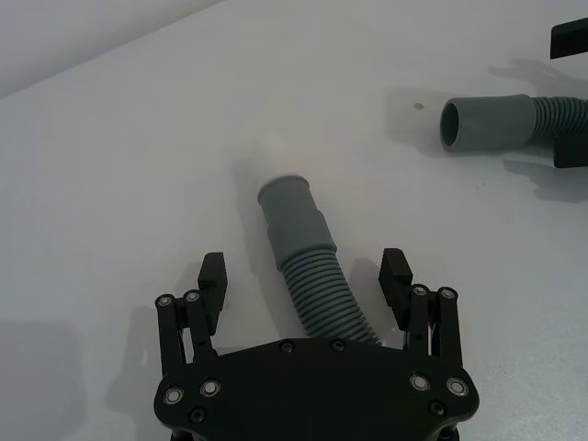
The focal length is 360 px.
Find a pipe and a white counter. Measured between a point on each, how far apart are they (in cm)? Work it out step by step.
Pipe: pixel (307, 266), depth ~ 12.4 cm
White counter: pixel (110, 166), depth ~ 16.1 cm
Difference across the image ~ 9.5 cm
Depth difference = 16.1 - 12.4 = 3.7 cm
Straight-line distance = sqrt(difference across the image**2 + depth difference**2) = sqrt(9.5**2 + 3.7**2) = 10.2 cm
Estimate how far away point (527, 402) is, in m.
0.129
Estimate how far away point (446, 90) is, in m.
0.210
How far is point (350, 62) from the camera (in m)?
0.212
